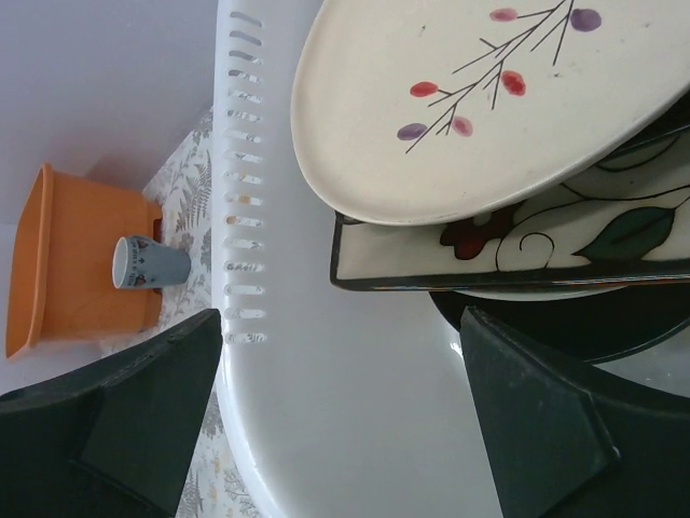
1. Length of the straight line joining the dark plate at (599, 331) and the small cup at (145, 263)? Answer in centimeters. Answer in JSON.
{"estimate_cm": 52.6}
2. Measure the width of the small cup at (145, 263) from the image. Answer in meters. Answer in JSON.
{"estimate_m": 0.066}
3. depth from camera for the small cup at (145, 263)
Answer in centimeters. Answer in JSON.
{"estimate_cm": 54.9}
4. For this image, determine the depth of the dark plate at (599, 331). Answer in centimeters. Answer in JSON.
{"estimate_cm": 17.3}
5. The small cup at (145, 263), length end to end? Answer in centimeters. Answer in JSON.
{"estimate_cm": 10.0}
